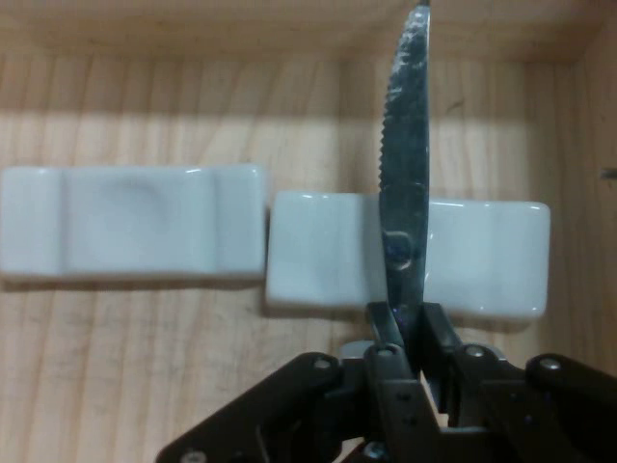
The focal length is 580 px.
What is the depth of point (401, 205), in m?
0.184
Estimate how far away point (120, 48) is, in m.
0.267
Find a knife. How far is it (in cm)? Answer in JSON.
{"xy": [405, 183], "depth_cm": 18.4}
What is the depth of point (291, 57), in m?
0.268
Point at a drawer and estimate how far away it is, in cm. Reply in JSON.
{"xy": [288, 86], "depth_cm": 26.7}
